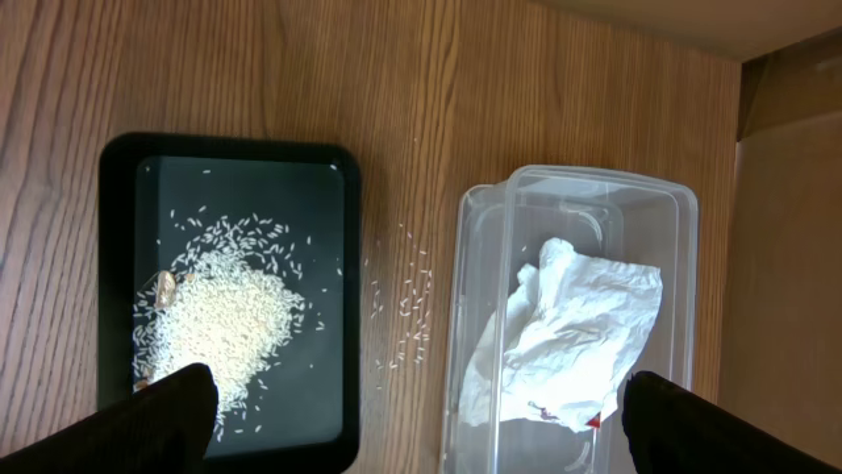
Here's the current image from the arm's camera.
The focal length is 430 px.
1. Is the black tray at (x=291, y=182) right of the gripper or left of it?
left
